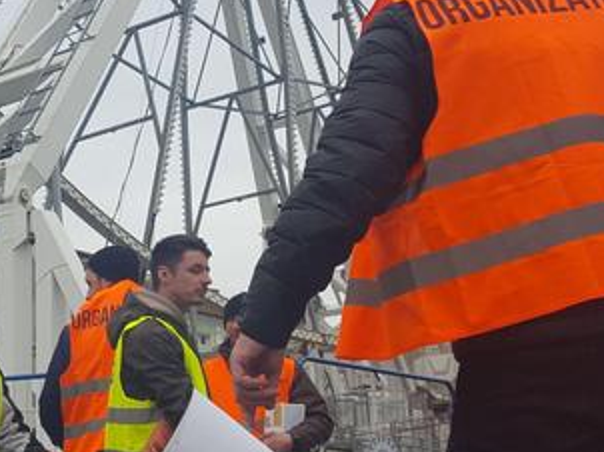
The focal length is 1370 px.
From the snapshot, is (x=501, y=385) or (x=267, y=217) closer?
(x=501, y=385)

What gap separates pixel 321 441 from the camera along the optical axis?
238 inches

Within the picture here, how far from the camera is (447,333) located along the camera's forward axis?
243 centimetres

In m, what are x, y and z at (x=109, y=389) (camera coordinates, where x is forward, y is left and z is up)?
(5.17, 0.73, -0.62)

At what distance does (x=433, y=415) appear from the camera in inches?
358

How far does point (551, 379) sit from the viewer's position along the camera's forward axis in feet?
7.69

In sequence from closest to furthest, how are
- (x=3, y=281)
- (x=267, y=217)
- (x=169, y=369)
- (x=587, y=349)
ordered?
1. (x=587, y=349)
2. (x=169, y=369)
3. (x=3, y=281)
4. (x=267, y=217)

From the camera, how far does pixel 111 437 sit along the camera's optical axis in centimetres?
468

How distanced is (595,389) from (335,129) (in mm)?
633

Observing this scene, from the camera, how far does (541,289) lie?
7.79 feet

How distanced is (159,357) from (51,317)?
14.3 ft

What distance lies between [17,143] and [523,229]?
7.32 metres

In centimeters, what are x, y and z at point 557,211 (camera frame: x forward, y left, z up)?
(244, -44, 3)

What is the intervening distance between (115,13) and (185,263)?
5439mm

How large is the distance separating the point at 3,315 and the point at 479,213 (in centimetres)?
660

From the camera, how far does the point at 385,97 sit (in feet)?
8.21

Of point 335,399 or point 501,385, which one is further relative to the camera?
point 335,399

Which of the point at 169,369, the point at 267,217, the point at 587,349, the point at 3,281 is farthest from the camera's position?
the point at 267,217

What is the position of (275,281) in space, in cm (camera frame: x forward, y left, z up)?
(242, 5, -10)

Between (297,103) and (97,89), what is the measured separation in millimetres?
5401

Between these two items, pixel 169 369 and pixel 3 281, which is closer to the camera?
pixel 169 369

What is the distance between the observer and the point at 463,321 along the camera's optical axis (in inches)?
95.5

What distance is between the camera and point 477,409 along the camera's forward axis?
2.39 m
